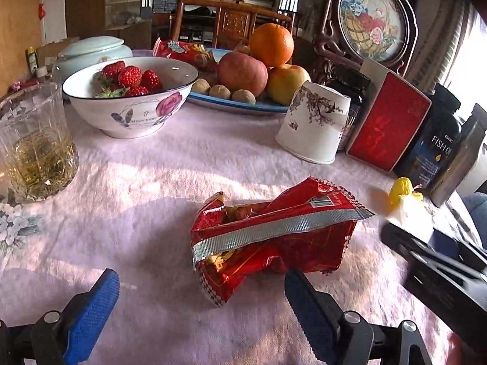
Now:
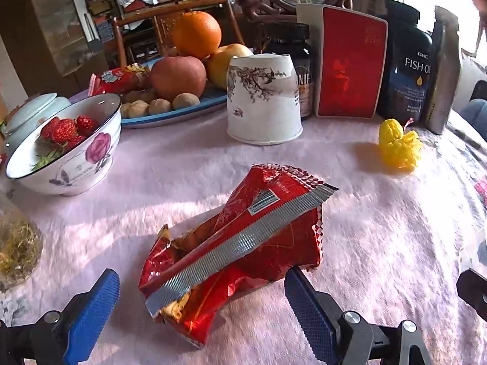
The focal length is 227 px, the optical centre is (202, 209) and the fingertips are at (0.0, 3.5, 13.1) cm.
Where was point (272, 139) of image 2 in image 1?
[311, 158]
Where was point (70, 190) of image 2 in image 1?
[119, 131]
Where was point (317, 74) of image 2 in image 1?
[361, 120]
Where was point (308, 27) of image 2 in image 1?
[369, 81]
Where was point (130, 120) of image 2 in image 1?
[193, 94]
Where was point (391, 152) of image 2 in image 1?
[397, 203]
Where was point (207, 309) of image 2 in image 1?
[243, 271]
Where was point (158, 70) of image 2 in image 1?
[229, 61]
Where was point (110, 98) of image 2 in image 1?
[184, 68]
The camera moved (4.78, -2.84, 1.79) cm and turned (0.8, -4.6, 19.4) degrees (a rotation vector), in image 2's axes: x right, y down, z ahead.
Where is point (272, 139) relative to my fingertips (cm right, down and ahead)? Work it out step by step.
Match in image 1: (311, 158)
Lens distortion: too large to triangulate
Depth by eye ≈ 20.4 cm
Right of the camera ≈ 6.7 cm
Down from the camera ≈ -6.7 cm
Offset = (right, down, depth) - fingertips = (6.7, -6.7, 20.4) - (0.0, 3.5, 13.1) = (6.7, -10.2, 7.3) cm
If I closed now, would that point be between the fingertips? no
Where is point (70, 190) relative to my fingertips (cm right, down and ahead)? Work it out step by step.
Match in image 1: (119, 131)
Lens distortion: too large to triangulate
Depth by eye ≈ 19.9 cm
Right of the camera ≈ -13.3 cm
Down from the camera ≈ -1.9 cm
Offset = (right, down, depth) - fingertips = (-13.3, -1.9, 19.9) - (0.0, 3.5, 13.1) = (-13.3, -5.4, 6.8) cm
If I closed now, would that point be between the fingertips? no
